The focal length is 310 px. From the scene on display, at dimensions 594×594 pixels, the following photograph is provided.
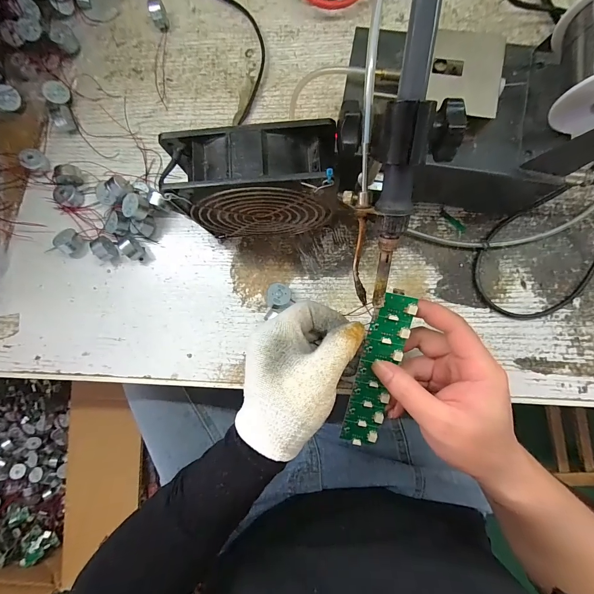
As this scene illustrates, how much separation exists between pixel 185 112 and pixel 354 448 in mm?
450

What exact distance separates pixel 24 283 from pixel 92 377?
0.402ft

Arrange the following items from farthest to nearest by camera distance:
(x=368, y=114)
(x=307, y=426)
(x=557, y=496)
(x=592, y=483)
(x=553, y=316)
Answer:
(x=592, y=483), (x=553, y=316), (x=557, y=496), (x=307, y=426), (x=368, y=114)

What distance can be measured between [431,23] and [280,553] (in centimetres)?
43.8

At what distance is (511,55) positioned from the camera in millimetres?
250

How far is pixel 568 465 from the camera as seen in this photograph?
0.799 meters

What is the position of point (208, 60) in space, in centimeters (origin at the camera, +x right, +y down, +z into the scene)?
(-9.8, -26.1, 33.8)

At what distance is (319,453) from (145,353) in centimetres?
25.0

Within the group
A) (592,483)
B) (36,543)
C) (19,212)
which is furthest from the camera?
(592,483)

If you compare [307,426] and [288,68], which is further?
[288,68]

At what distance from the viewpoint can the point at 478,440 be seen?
0.212 m

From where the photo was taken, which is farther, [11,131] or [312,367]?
[11,131]

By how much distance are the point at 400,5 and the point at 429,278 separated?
29.7cm

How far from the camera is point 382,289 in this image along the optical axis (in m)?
0.215

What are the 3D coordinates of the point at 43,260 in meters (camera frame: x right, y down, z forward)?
(-0.267, -0.039, 0.323)

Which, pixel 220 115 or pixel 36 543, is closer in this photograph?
pixel 220 115

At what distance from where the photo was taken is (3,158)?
325 millimetres

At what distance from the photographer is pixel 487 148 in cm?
24.1

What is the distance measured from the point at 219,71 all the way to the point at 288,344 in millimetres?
313

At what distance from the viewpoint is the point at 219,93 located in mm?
335

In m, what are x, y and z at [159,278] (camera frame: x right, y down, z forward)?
(-0.142, -0.019, 0.318)

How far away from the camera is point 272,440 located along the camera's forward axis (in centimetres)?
21.3

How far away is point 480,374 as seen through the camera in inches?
8.44
